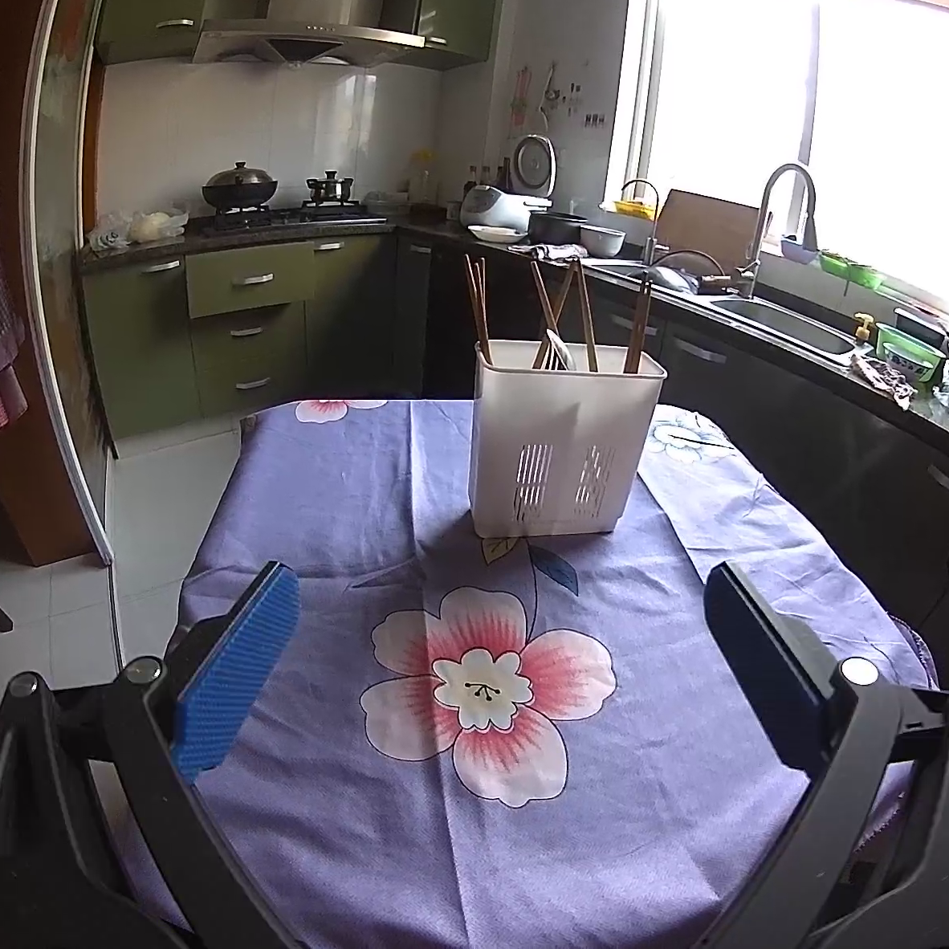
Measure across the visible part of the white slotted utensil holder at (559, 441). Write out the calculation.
Physical span ≈ 14.0 cm
Edge pixels: (472, 436), (642, 449)
Span in pixels = √((642 − 472)² + (449 − 436)²) = 170 px
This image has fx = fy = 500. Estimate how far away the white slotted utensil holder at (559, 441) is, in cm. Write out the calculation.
Depth = focal length × physical span ÷ span in pixels = 500 × 14.0 ÷ 170 = 41.2 cm
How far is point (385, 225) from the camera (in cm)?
184.0
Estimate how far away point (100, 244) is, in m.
1.288
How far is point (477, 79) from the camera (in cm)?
196.5
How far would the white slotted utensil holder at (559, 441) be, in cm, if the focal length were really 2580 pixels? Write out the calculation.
Depth = focal length × physical span ÷ span in pixels = 2580 × 14.0 ÷ 170 = 212.5 cm
